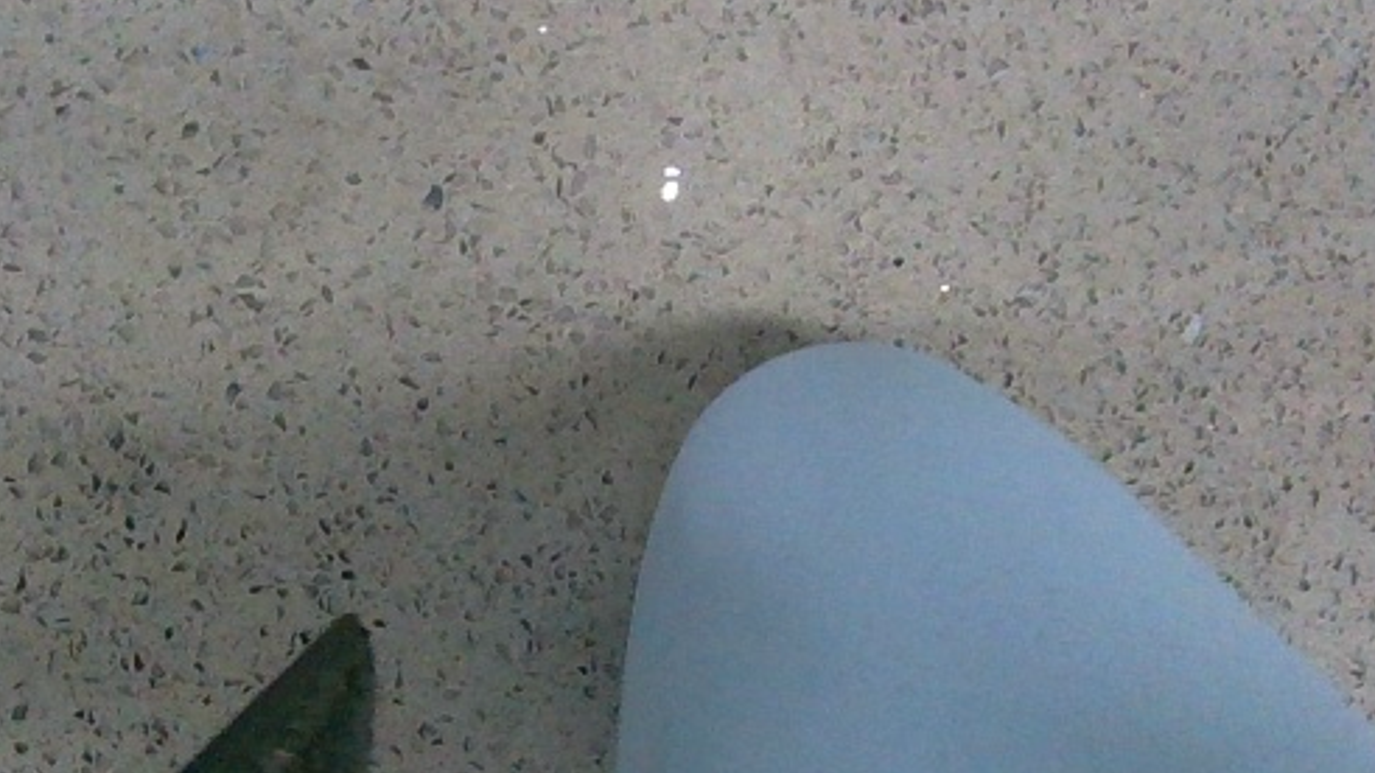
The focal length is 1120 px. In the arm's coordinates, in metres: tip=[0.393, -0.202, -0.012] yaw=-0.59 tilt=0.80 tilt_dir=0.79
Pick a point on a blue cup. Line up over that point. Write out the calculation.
Blue cup: pixel (919, 665)
Going straight down, the gripper lands at: (651, 692)
Offset right in the picture: about 0.012 m
Offset up in the picture: about 0.001 m
Picture right, in the arm's axes = (cos(yaw), sin(yaw)) = (cos(-0.59), sin(-0.59)) = (0.831, -0.556)
Picture up, in the arm's axes = (-sin(yaw), cos(yaw)) = (0.556, 0.831)
Move = offset right * picture right + offset up * picture up = 0.012 * (0.831, -0.556) + 0.001 * (0.556, 0.831) = (0.011, -0.006) m
Goal = tip + move = (0.393, -0.202) + (0.011, -0.006) = (0.404, -0.208) m
Distance to move = sqrt(0.011^2 + (-0.006)^2) = 0.013 m
Already lined up (within 0.02 m)? 0.013 < 0.02, so yes
